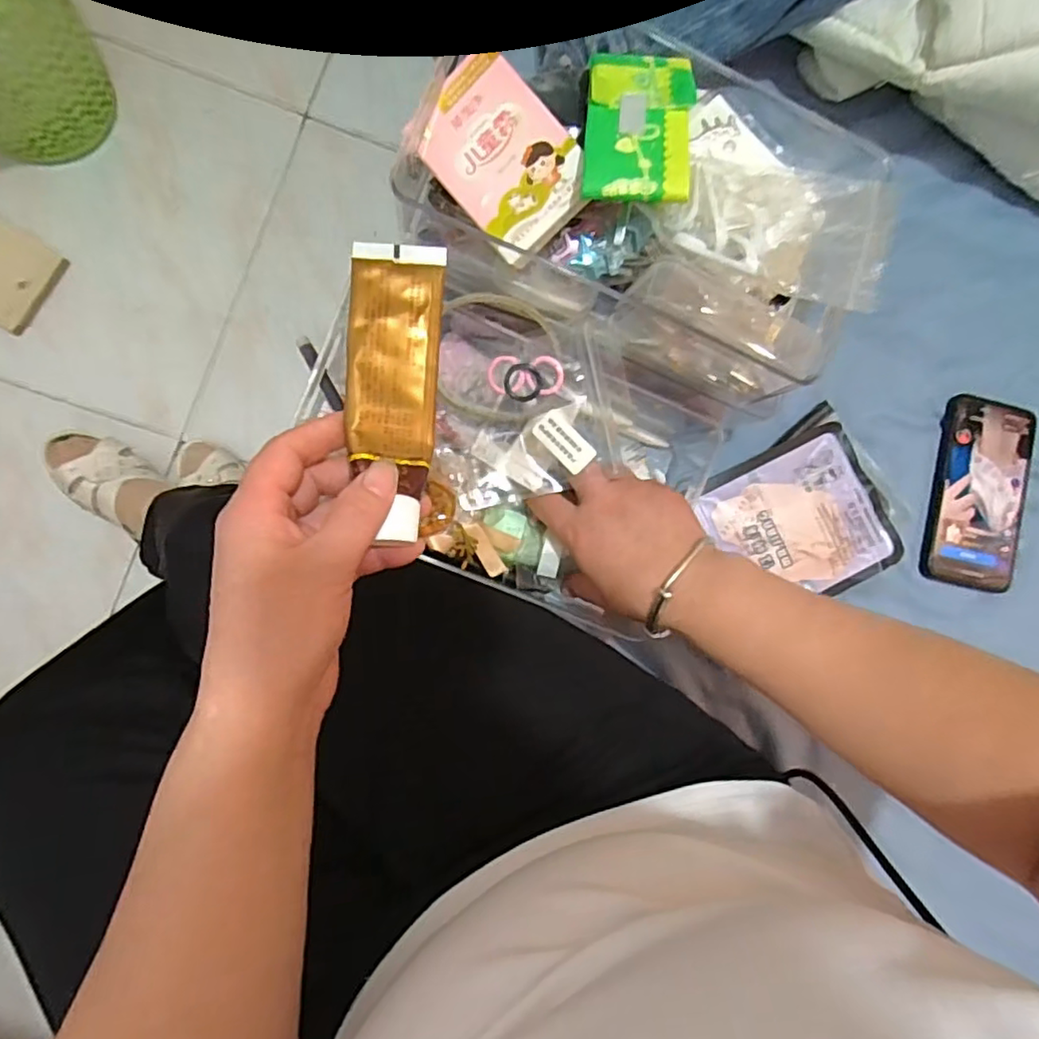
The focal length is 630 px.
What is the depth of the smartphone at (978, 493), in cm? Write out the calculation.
Edge pixels: (993, 400), (963, 587)
Real size across the line of sight: about 14.9 cm
Size in pixels = sqrt((993 - 963)^2 + (587 - 400)^2) = 189 px
Distance = focal length * real size / size in pixels = 630 * 14.9 / 189 = 49.7 cm
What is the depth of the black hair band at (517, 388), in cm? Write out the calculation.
Edge pixels: (503, 382), (545, 382)
Real size across the line of sight: about 2.6 cm
Size in pixels = 545 - 503 = 42 px
Distance = focal length * real size / size in pixels = 630 * 2.6 / 42 = 39.0 cm
